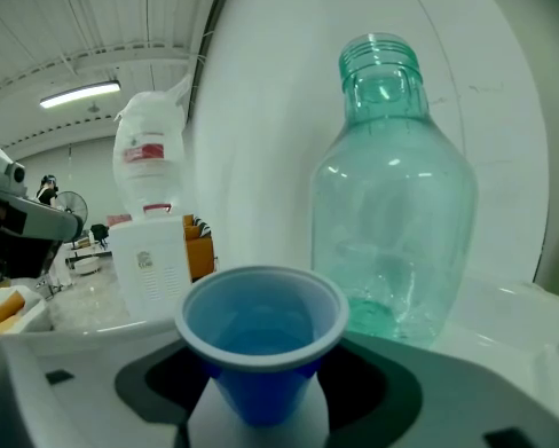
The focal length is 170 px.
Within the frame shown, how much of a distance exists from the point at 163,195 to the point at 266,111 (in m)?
0.474

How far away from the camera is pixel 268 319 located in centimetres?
9.5

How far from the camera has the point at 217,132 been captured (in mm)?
1126

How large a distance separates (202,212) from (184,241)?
1.777m

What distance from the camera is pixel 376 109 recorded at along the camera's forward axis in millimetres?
107

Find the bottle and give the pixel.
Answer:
[395,217]

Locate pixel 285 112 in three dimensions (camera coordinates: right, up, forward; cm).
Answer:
(2.1, 28.9, 42.0)

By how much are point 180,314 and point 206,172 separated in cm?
174.4

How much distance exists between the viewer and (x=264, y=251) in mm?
606

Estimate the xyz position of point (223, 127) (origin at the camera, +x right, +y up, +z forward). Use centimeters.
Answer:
(-32.3, 59.0, 96.1)

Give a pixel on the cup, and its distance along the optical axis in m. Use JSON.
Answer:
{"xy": [260, 336], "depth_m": 0.095}

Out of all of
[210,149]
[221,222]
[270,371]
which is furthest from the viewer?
[210,149]

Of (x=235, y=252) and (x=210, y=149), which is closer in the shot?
(x=235, y=252)

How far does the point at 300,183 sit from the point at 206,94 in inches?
70.33

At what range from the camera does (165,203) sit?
590 mm

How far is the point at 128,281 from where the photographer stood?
1.567 ft

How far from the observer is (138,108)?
0.462m

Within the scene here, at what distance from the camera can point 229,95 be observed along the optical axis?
82.5cm

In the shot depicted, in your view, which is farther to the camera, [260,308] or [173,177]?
[173,177]
